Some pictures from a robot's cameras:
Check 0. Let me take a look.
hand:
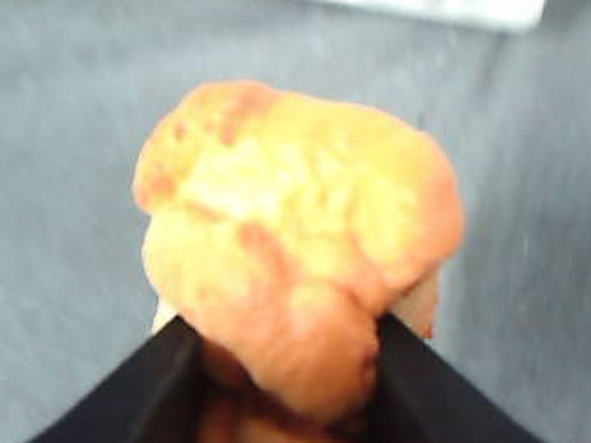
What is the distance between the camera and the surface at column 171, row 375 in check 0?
3.9 inches
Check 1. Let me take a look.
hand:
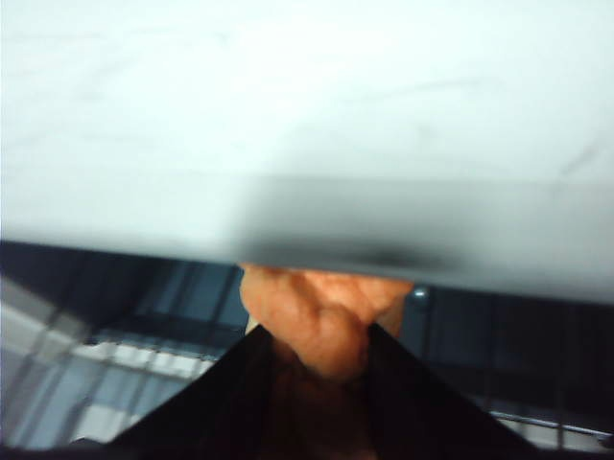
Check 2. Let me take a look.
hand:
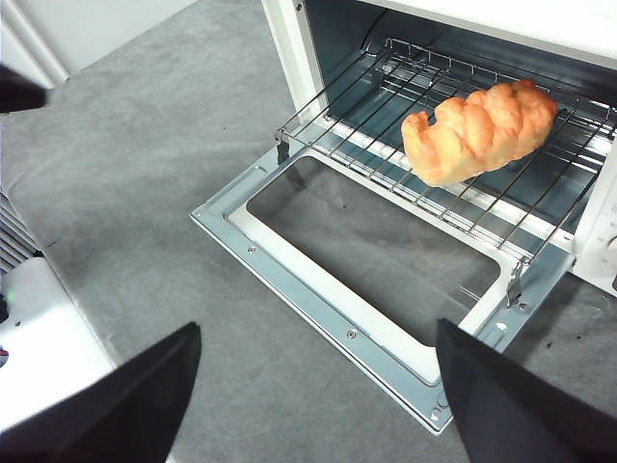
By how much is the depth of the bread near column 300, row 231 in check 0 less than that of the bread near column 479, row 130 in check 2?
7.8 inches
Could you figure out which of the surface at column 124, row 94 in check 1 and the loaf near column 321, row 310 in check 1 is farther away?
the loaf near column 321, row 310 in check 1
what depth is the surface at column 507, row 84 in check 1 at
1.6 inches
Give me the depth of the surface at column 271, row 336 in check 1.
4.3 inches
